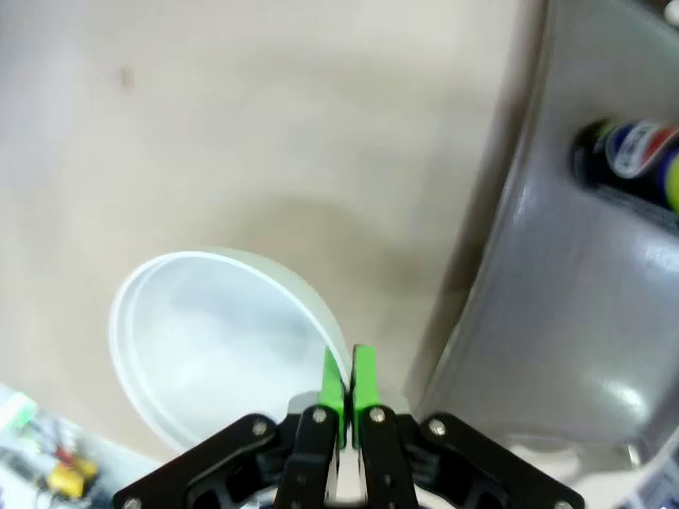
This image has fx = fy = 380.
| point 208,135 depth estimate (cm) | 21.5 |
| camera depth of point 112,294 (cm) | 26.2 |
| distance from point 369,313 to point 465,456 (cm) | 16.4 |
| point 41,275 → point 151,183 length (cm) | 15.1 |
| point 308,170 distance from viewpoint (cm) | 21.9 |
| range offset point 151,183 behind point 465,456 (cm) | 14.2 |
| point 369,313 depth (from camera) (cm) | 25.0 |
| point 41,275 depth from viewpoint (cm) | 26.2 |
